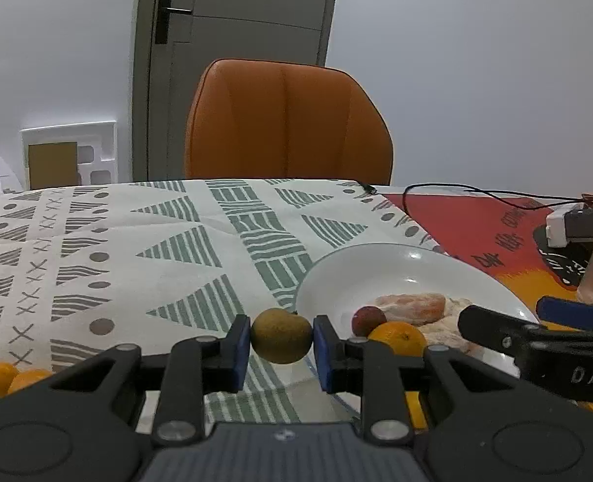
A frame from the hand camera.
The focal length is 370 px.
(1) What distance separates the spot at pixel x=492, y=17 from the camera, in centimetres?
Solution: 74.0 centimetres
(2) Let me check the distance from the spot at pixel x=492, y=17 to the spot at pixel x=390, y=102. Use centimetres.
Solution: 53.0 centimetres
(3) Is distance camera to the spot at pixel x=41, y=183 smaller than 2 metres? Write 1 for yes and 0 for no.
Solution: 1
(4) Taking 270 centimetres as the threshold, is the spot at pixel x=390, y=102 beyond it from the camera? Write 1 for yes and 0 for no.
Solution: 0
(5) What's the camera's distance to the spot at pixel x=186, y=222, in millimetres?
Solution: 369 millimetres
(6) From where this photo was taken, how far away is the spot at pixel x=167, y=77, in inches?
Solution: 54.5 inches
